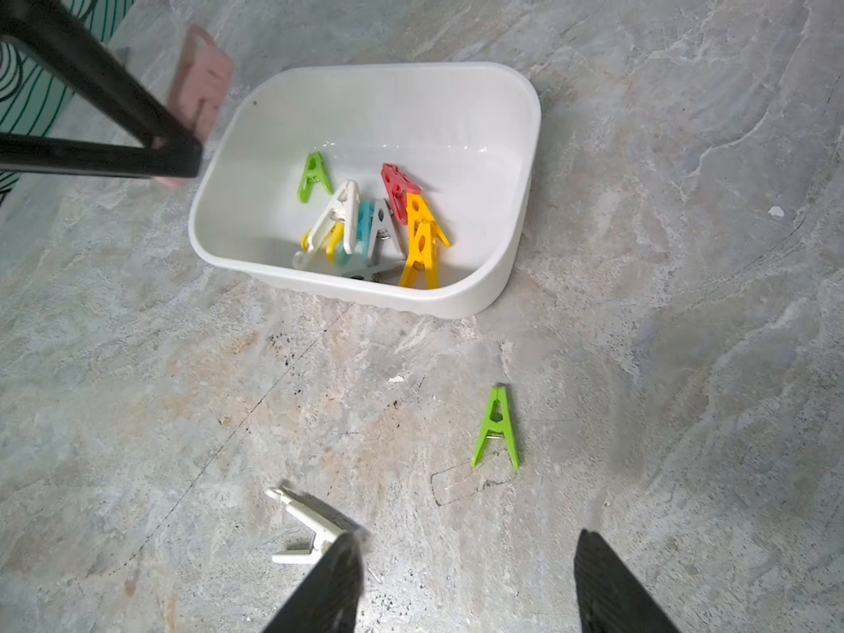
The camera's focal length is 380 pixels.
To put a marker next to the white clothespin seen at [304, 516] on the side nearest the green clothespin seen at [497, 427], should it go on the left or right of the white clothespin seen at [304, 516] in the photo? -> right
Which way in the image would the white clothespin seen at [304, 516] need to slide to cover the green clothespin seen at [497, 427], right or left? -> right
